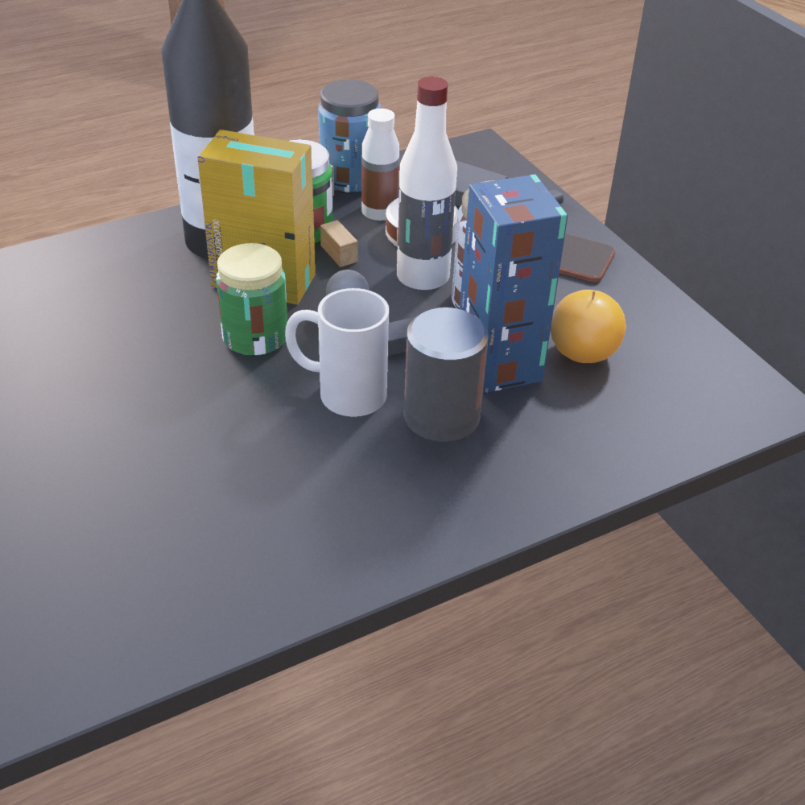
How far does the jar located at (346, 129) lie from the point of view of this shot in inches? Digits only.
51.2
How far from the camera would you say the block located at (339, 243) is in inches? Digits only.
48.6
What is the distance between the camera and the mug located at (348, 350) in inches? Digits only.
39.9
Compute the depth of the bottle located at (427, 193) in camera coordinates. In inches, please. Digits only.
44.9
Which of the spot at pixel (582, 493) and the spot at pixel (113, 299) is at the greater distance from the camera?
spot at pixel (113, 299)
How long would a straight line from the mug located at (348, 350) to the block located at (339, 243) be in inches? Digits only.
10.1
